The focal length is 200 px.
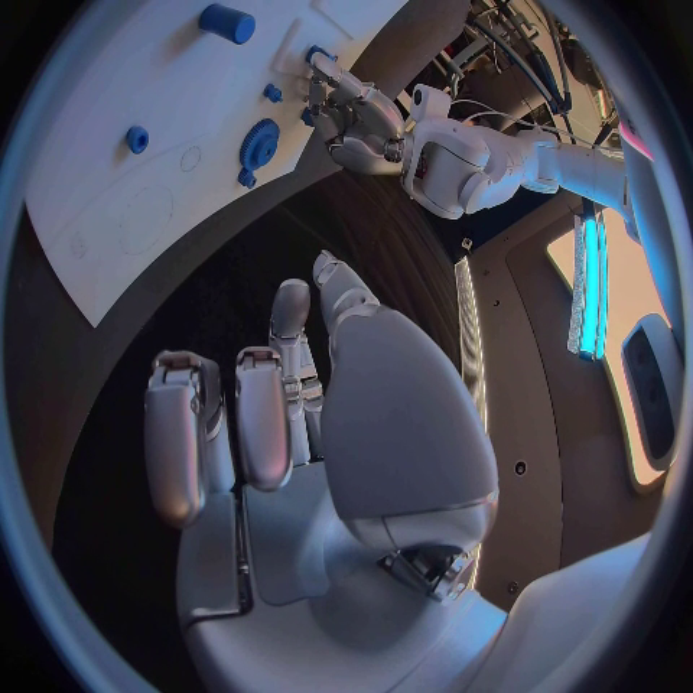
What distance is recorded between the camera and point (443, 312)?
66.15 inches

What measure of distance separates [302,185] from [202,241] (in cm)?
33.6

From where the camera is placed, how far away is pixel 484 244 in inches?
86.78

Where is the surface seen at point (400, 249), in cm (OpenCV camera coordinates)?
(46.8, -61.5, 142.0)

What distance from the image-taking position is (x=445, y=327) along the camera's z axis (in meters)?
1.613

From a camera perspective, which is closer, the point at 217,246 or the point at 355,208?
the point at 217,246

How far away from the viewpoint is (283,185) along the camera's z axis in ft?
1.230

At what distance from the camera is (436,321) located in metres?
1.509

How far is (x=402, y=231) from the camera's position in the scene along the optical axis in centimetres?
156.5

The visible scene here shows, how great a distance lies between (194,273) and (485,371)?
6.400 ft

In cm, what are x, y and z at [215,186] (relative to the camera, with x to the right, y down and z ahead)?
(-15.4, -15.7, 18.0)

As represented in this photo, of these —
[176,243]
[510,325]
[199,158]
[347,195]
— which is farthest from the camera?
[510,325]

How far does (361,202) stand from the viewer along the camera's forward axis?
1.216 m

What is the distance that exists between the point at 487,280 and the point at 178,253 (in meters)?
2.668

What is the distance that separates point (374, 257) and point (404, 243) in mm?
599

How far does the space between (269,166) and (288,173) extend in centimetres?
11.1

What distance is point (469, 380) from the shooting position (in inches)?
59.72

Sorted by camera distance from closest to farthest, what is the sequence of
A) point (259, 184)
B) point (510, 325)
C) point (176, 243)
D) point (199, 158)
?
point (199, 158) < point (176, 243) < point (259, 184) < point (510, 325)

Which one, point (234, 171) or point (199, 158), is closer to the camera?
point (199, 158)

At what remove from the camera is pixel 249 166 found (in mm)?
192

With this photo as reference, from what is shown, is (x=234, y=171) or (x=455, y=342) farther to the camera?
(x=455, y=342)

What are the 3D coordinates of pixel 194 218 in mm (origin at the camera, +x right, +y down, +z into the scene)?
(-183, -128, 182)

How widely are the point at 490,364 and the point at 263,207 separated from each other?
73.99 inches
